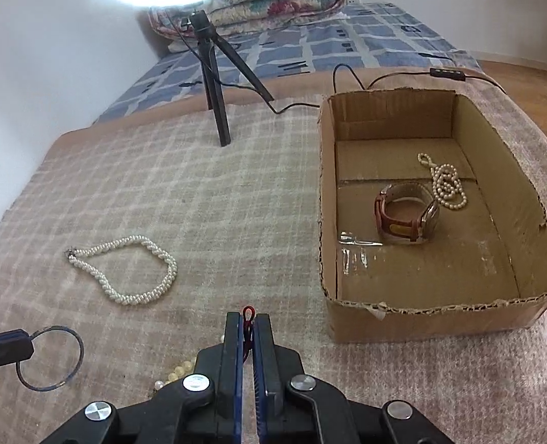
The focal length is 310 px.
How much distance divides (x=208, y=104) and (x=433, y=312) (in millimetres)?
506

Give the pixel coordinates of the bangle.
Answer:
[50,359]

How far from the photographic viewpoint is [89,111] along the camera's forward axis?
29.82 inches

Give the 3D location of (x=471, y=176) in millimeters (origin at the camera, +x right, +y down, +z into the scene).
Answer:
(210, -50, 283)

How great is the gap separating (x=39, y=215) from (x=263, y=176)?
1.312ft

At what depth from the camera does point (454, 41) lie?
1.29 metres

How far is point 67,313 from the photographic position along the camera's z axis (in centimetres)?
27.7

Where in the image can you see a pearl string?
[446, 182]

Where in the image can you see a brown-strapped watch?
[407,215]

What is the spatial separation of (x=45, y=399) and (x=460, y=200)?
45.2 centimetres

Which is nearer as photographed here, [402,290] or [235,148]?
[402,290]

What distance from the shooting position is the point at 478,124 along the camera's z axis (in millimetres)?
268

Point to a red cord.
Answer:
(248, 313)

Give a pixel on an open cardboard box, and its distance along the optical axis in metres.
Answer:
(438, 322), 0.162 metres

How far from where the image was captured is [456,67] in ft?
1.76

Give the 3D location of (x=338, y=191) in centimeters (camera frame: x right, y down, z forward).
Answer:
(6.5, -3.1, 31.0)

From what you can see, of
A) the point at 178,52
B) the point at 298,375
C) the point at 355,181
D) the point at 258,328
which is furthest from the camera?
the point at 178,52

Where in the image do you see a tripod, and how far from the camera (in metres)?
(214,98), 0.428 metres

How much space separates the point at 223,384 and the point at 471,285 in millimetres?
214

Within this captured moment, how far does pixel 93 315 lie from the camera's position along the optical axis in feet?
0.89

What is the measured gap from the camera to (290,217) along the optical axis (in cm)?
30.5

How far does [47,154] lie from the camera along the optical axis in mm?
613

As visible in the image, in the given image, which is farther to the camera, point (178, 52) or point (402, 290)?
point (178, 52)
